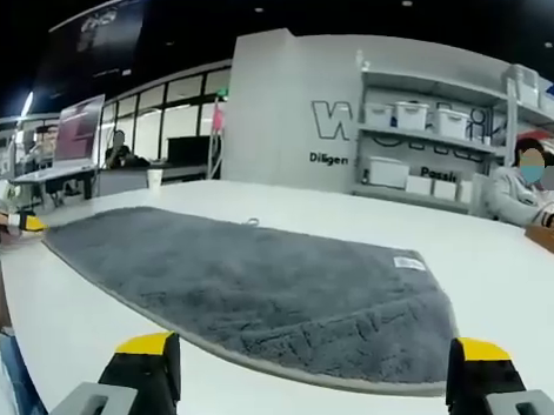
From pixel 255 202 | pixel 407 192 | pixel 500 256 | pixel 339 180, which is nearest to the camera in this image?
pixel 500 256

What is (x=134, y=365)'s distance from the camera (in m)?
0.071

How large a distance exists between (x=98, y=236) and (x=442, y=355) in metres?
0.554

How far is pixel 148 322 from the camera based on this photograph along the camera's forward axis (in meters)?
0.198

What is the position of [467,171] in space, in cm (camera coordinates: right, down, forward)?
(209.3, -45.8, 217.1)

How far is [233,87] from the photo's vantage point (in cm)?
298.0

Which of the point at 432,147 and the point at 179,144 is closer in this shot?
the point at 432,147

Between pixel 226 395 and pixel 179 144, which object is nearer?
pixel 226 395

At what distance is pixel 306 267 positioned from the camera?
33.5cm

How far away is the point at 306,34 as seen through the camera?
2638 millimetres

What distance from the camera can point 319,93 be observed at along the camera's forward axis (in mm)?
2728

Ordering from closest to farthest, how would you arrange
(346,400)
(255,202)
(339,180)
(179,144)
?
(346,400) → (255,202) → (339,180) → (179,144)

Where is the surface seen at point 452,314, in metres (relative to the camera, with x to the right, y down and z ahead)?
(0.190, 0.116, 0.205)

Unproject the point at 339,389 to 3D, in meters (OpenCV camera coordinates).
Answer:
(0.040, 0.128, 0.137)

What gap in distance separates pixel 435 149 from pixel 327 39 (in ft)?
6.155

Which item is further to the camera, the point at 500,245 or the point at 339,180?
the point at 339,180

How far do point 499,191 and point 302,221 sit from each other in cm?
118.8

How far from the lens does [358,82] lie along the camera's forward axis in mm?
2535

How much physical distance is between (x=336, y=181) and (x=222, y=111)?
1735 millimetres

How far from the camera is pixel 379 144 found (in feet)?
8.367

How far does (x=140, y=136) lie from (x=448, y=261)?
576.3 centimetres

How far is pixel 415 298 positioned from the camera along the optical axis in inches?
9.71

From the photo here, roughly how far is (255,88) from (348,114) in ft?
3.927
